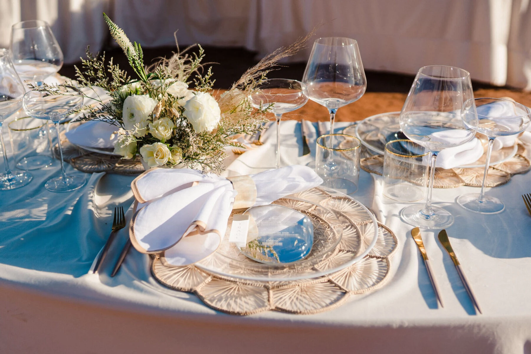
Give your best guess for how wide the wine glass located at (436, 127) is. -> I'd estimate 11.7 cm.
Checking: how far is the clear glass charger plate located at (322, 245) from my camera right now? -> Looks like 96.2 cm.
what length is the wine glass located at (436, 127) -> 25.1 cm.
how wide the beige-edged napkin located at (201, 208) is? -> Just about 12.6 cm.
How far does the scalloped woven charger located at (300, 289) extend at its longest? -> Roughly 32.5 cm at its longest.
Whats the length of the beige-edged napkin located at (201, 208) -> Looks like 28.7 cm.
